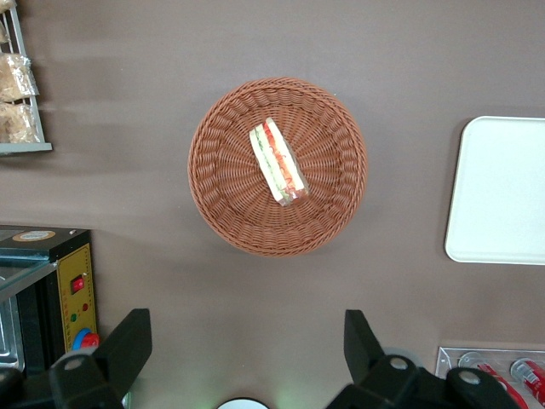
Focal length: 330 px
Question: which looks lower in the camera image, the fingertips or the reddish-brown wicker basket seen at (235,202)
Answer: the fingertips

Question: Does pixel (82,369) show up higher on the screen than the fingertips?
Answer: no

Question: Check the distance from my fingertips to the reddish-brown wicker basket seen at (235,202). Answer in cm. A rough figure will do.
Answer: 44cm

